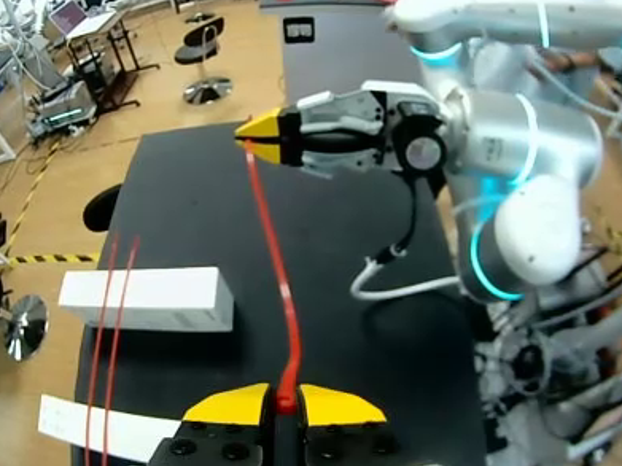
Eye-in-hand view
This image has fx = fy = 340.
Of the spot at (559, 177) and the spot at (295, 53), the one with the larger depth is the spot at (295, 53).
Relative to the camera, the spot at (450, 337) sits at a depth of 51 cm.
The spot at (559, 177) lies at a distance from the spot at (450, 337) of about 33 cm.
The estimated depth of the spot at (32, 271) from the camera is 146 cm.
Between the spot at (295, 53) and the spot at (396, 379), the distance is 162 cm.
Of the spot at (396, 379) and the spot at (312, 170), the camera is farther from the spot at (396, 379).
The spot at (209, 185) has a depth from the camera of 70 cm.
